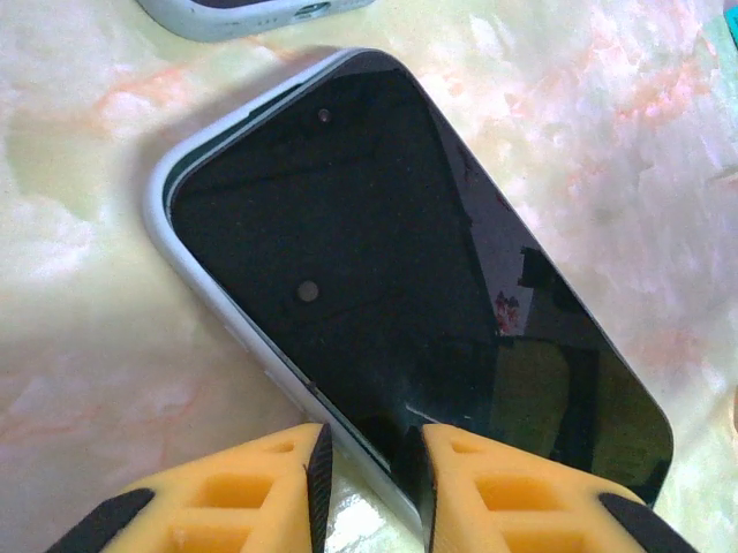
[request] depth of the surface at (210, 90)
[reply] 9.9 centimeters
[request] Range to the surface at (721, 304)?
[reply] 23.7 centimeters
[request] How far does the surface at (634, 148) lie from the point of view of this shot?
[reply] 21.2 centimeters
